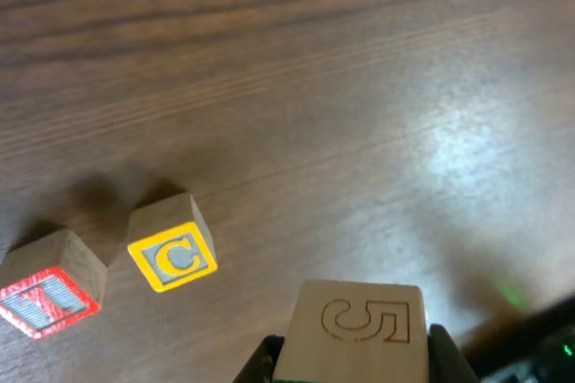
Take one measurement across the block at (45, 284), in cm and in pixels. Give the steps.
True span ≈ 4.0 cm
Edges: (25, 245), (66, 326)
Span in the image = √((66 − 25)² + (326 − 245)²) = 91 px
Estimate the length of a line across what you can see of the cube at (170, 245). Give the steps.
True span ≈ 3.9 cm
Edges: (154, 204), (185, 282)
Span in the image = √((185 − 154)² + (282 − 204)²) = 84 px
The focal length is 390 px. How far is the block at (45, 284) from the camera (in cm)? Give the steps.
Depth = focal length × true span ÷ span in the image = 390 × 4.0 ÷ 91 = 17.1 cm
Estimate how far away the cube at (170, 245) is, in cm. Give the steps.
Depth = focal length × true span ÷ span in the image = 390 × 3.9 ÷ 84 = 18.1 cm
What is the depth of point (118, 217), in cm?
18.4
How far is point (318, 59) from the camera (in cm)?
18.4
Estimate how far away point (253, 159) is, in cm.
19.6
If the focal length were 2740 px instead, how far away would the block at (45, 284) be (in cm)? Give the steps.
Depth = focal length × true span ÷ span in the image = 2740 × 4.0 ÷ 91 = 120.4 cm
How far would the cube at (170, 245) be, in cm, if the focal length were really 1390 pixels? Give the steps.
Depth = focal length × true span ÷ span in the image = 1390 × 3.9 ÷ 84 = 64.5 cm
